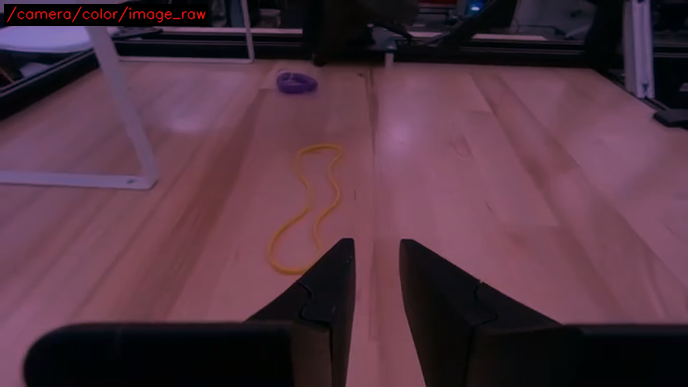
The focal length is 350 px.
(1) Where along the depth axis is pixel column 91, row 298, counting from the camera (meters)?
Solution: roughly 0.195 m
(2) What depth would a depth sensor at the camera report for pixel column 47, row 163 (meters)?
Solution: roughly 0.300 m
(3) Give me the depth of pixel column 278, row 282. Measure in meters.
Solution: roughly 0.206 m
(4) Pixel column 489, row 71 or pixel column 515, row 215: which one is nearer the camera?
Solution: pixel column 515, row 215
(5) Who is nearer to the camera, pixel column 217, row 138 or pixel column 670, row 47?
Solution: pixel column 217, row 138
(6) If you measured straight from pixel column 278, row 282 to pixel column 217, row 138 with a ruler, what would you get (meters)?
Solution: roughly 0.190 m
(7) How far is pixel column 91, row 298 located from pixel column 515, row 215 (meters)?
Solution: roughly 0.278 m
